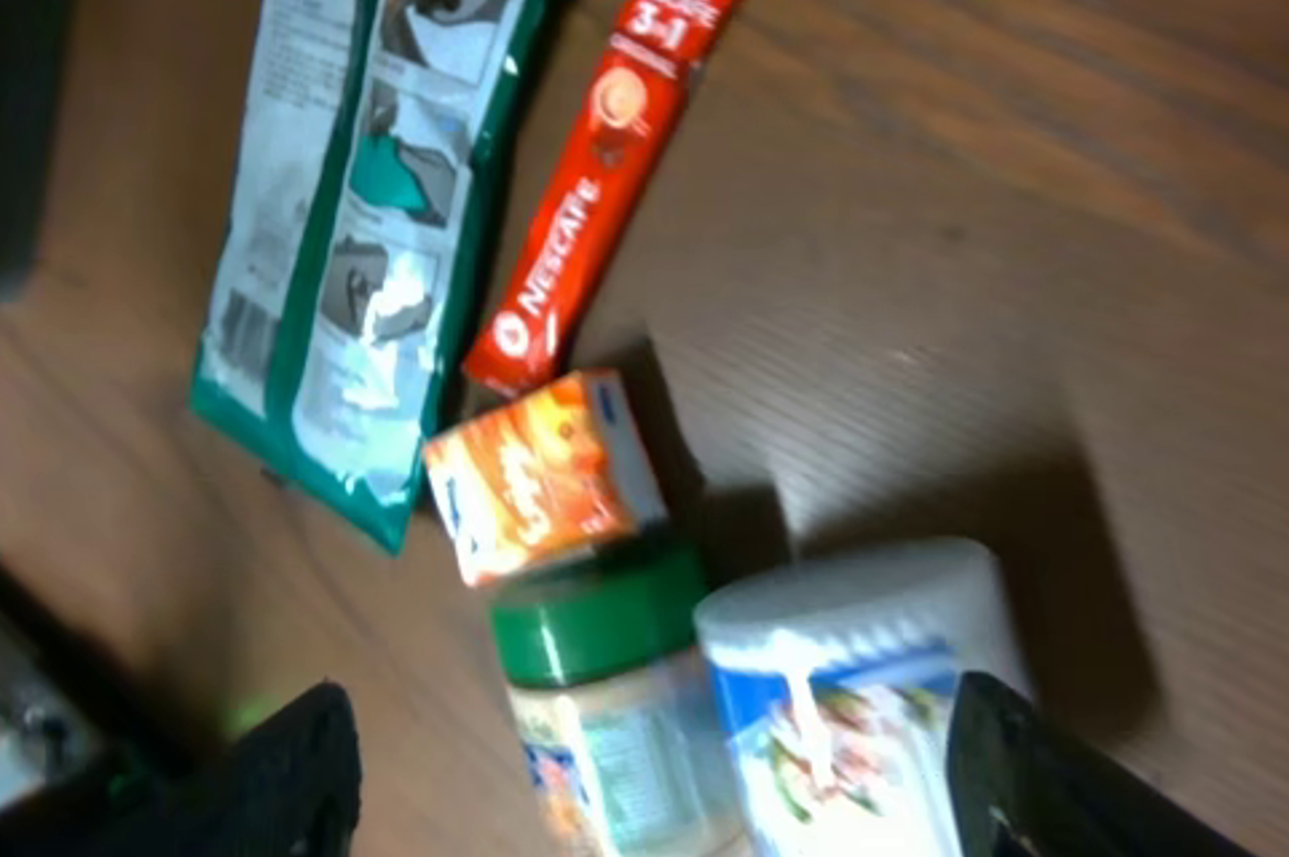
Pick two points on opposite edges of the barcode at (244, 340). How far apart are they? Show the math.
Physical span ≈ 2.8 cm
Opposite edges: (239, 370), (252, 304)
Span in the image = √((252 − 239)² + (370 − 304)²) = 67 px
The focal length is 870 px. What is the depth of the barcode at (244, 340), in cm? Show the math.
Distance = focal length × physical span ÷ span in the image = 870 × 2.8 ÷ 67 = 36.4 cm
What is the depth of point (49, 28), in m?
0.396
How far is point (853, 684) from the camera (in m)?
0.186
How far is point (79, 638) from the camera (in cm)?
49.0
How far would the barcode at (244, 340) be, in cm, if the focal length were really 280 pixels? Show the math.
Distance = focal length × physical span ÷ span in the image = 280 × 2.8 ÷ 67 = 11.7 cm
